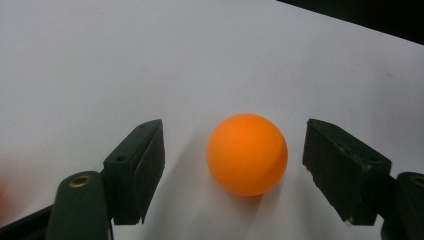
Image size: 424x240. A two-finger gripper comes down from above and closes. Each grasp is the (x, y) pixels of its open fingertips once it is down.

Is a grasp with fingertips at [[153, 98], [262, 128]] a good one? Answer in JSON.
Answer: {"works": false, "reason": "slips"}

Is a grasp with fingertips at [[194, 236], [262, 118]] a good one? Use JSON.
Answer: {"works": true}

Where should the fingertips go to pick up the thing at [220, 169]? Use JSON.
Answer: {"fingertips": [[190, 144], [295, 194]]}

